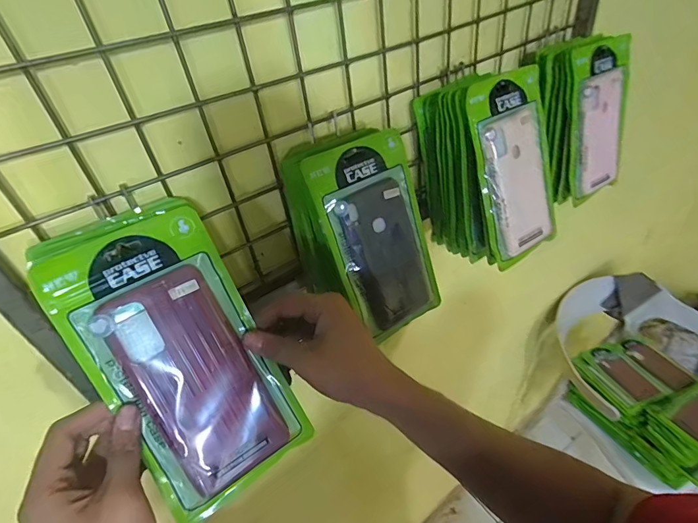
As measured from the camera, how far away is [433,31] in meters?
0.476

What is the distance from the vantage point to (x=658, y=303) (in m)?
1.156

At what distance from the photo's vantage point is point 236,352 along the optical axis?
0.320m

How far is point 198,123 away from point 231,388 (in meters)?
0.225

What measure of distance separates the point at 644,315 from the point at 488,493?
1.138 m

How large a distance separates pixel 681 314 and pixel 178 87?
1402 millimetres

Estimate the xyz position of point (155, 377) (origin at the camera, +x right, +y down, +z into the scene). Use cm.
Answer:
(-13.8, 8.3, 29.6)

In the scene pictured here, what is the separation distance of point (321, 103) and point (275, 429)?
322 millimetres

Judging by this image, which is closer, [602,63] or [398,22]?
[398,22]

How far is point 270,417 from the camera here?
1.063ft

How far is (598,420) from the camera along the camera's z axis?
1.130 meters

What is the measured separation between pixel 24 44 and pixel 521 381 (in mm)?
1473

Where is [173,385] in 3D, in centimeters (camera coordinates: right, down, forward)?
(-12.7, 9.0, 30.1)

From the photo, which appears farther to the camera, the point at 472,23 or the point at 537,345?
the point at 537,345

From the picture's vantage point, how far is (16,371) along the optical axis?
14.82 inches

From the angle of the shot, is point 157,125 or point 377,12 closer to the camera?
point 157,125

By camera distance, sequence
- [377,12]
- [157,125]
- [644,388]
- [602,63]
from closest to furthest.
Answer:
[157,125], [377,12], [602,63], [644,388]

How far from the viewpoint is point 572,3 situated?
1.832 feet

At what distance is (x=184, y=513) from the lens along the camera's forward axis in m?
0.297

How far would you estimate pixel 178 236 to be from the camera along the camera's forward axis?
30.9cm

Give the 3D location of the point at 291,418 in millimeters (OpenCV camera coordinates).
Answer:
(-46, 127, 330)

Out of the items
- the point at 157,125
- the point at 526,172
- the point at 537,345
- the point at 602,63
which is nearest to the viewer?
the point at 157,125

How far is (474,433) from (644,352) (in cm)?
110.8
